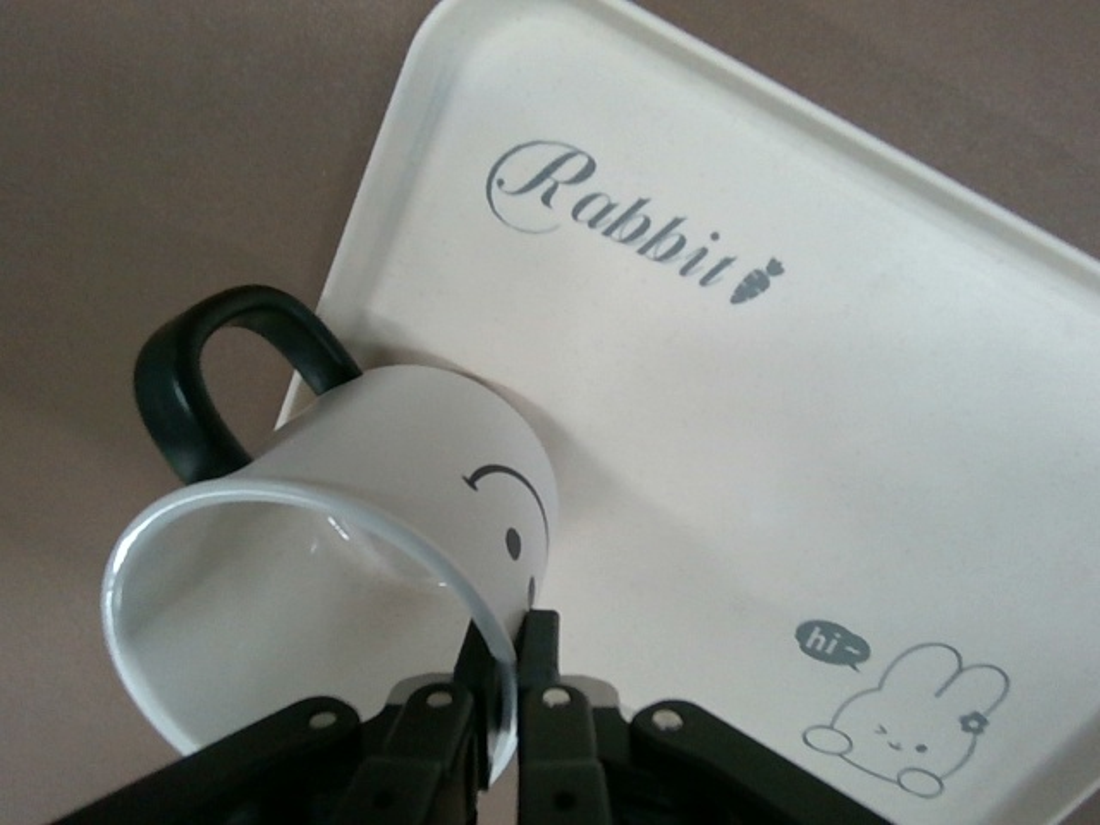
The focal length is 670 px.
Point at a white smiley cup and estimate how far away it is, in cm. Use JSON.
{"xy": [327, 566], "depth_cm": 20.6}
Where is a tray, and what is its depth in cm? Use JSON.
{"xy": [800, 368], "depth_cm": 19.6}
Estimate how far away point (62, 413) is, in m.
0.23
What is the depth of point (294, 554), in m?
0.20
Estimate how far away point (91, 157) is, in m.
0.20
